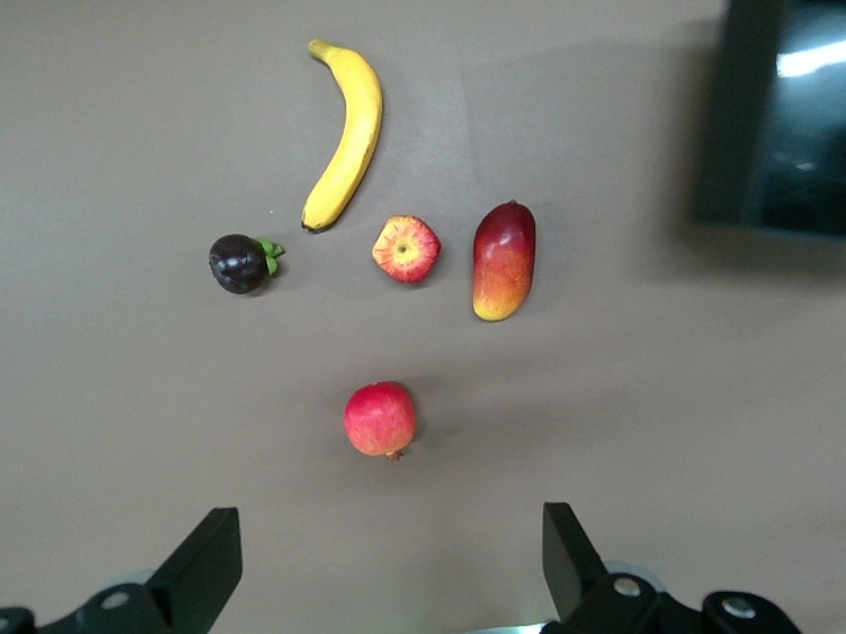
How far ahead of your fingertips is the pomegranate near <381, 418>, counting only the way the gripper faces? Close to 36.1 centimeters.
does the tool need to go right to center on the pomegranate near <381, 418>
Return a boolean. false
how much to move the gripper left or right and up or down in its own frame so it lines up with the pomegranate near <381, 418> Shift 3.8 centimeters to the left and 6.8 centimeters down.
